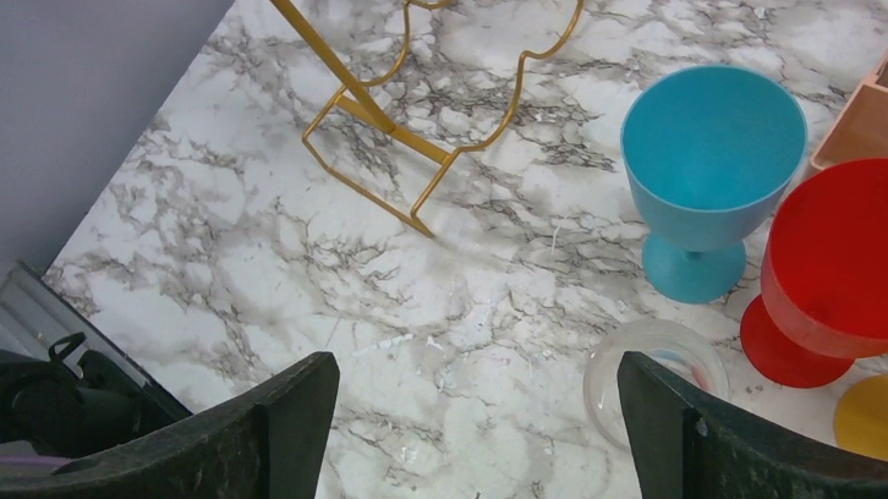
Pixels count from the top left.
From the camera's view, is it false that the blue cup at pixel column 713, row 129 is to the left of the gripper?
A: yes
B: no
A
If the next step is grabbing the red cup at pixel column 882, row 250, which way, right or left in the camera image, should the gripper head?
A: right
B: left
A
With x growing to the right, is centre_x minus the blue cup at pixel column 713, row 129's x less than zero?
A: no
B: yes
B
